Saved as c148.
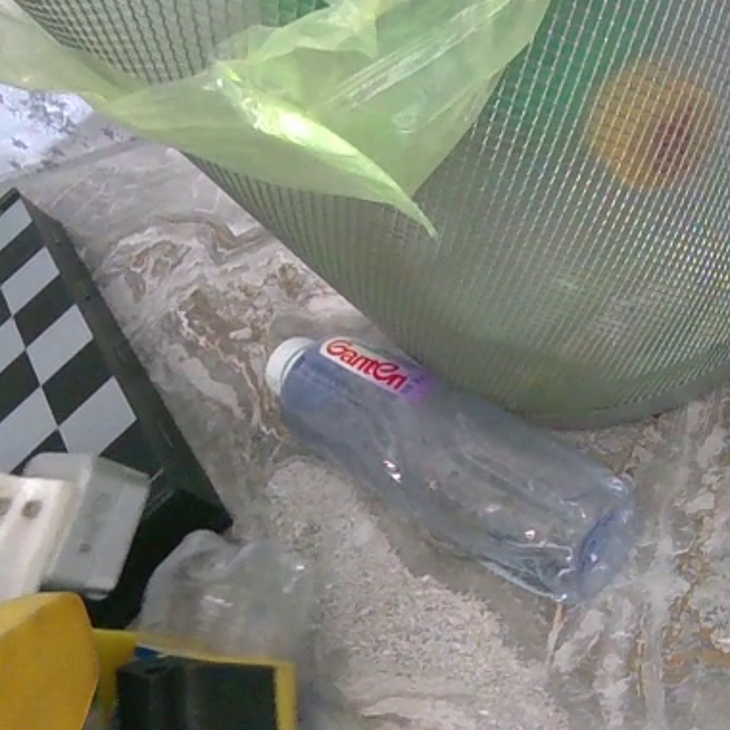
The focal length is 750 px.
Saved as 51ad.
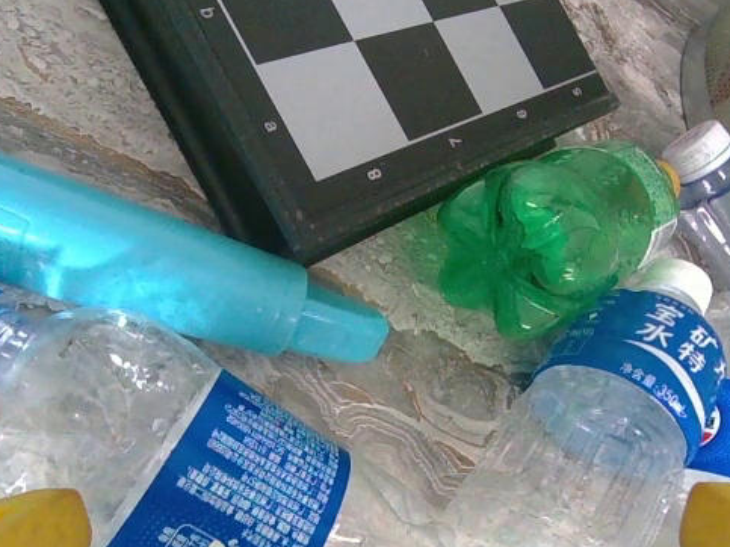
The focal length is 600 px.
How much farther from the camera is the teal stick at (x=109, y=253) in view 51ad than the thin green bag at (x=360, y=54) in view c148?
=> 2.3cm.
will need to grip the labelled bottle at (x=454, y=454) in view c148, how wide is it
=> 5.3cm.
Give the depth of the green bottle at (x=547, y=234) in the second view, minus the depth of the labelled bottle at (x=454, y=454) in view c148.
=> -9.1cm.
